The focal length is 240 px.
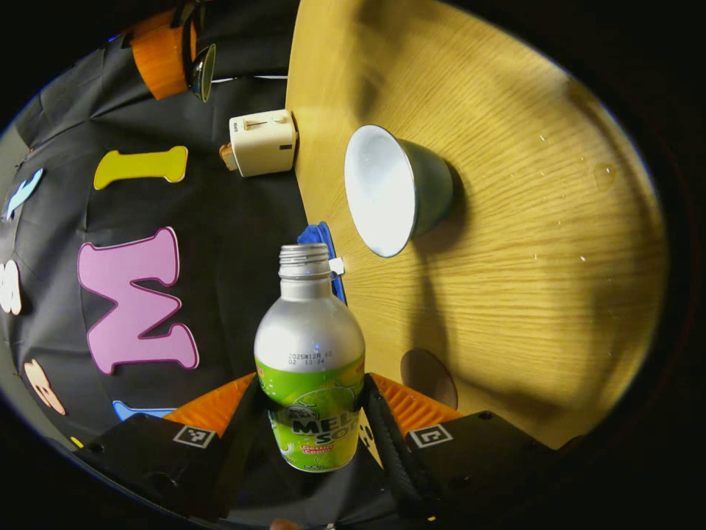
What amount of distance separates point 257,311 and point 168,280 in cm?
19.6

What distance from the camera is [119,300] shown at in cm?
29.1

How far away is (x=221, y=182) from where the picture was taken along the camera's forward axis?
1.435 ft

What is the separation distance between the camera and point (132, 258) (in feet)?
1.049

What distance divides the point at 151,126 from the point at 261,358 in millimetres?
719

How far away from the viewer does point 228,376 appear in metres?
0.369

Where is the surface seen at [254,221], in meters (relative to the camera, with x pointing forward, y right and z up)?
(0.454, -0.205, 0.106)

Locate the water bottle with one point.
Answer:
[310, 361]

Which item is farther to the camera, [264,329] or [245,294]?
[245,294]

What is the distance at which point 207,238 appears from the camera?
40.4 cm

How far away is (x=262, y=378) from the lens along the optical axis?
0.103 meters

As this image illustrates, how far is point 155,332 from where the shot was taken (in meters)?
0.319

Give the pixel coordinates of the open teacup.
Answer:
(396, 190)

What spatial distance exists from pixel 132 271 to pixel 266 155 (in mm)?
398

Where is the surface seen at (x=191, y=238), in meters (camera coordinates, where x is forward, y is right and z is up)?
(0.390, -0.321, 0.065)

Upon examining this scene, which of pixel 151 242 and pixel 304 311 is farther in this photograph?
pixel 151 242

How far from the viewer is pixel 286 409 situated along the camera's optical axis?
0.325ft

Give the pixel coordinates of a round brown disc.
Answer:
(429, 377)

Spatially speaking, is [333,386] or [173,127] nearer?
[333,386]

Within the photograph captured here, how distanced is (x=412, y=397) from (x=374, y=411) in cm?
2.1
